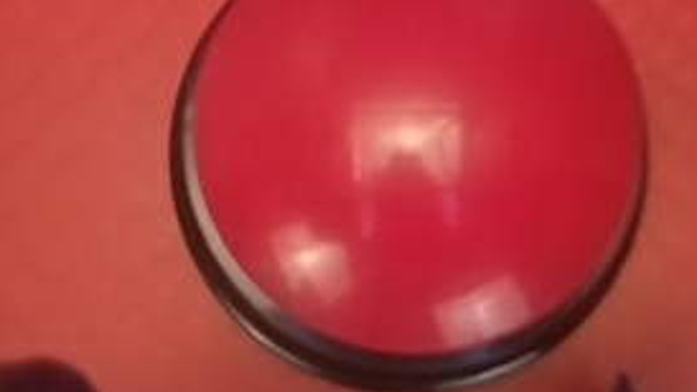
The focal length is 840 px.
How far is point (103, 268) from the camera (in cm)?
15.8
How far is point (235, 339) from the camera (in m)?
0.16
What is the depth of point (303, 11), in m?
0.13
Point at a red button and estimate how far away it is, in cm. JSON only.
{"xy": [413, 156], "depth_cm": 12.3}
